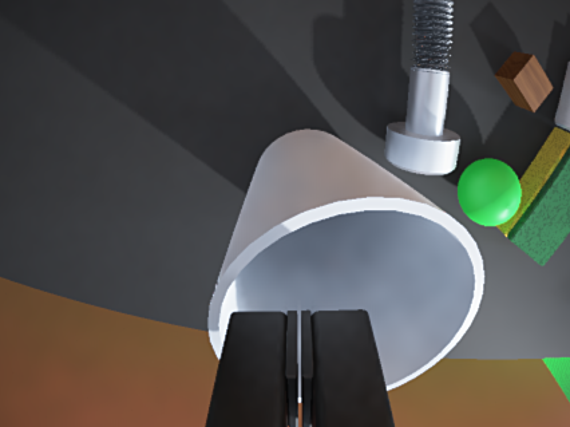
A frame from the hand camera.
(1) Camera-to-cup @ (x=349, y=253) range?
1: 77 mm
2: 164 mm
3: 36 mm
4: 349 mm
Solution: 2
(2) Is the separation between the sponge @ (x=553, y=196) and the camera under 300 mm?
1: No
2: Yes
Solution: 2
(3) Which lies at the greater depth: point (x=443, y=297) or the ball @ (x=489, y=192)?
1: the ball @ (x=489, y=192)
2: point (x=443, y=297)
Solution: 1
(4) Of the block @ (x=523, y=80) and point (x=205, y=250), which lies nearer to the camera?
1: the block @ (x=523, y=80)
2: point (x=205, y=250)
Solution: 1
(5) depth of the bolt @ (x=427, y=89)
1: 85 mm
2: 32 mm
3: 139 mm
4: 52 mm
Solution: 3
